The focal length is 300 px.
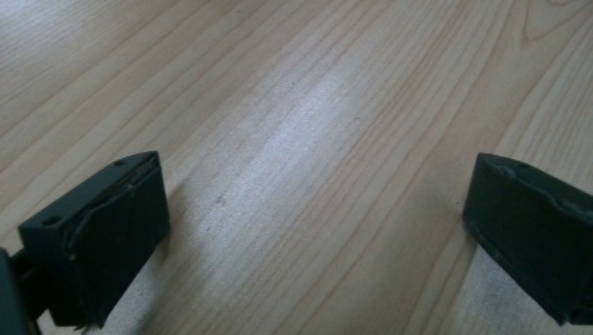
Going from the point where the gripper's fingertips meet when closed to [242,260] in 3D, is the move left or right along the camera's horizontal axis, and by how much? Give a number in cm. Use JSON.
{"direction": "left", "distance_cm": 2.6}

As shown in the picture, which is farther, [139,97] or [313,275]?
[139,97]

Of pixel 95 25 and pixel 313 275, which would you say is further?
pixel 95 25

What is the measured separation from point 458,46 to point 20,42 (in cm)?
17.9

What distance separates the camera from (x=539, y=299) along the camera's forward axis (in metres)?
0.07

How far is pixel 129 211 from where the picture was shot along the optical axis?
0.07 metres

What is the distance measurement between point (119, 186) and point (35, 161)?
0.06 metres

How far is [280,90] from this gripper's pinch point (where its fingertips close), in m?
0.04

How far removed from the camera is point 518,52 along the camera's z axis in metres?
0.12

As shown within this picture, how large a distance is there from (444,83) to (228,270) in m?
0.10

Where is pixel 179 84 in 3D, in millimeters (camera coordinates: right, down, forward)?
(-44, -32, 115)

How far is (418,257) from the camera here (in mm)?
92

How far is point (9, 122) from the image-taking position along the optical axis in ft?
0.35

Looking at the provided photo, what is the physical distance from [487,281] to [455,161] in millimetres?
39

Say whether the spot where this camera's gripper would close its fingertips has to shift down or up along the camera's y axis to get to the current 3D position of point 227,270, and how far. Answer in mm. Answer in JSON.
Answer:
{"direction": "down", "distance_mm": 23}

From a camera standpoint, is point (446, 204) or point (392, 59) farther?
point (392, 59)

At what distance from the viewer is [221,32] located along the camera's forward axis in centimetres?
12.6

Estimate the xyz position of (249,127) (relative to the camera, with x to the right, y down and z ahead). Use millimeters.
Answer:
(-17, -14, 108)

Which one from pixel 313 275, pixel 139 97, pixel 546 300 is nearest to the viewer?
pixel 546 300

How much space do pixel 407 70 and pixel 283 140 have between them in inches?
2.30

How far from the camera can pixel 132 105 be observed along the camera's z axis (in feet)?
0.36

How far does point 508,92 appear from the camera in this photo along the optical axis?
117mm

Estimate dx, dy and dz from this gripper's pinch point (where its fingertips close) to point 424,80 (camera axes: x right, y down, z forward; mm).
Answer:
(40, -42, 5)

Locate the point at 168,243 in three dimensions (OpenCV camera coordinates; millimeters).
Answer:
(-39, 23, 92)

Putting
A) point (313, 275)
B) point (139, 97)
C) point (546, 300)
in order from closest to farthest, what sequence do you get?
1. point (546, 300)
2. point (313, 275)
3. point (139, 97)

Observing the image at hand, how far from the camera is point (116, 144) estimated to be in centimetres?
10.5

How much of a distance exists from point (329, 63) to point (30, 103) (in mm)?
113
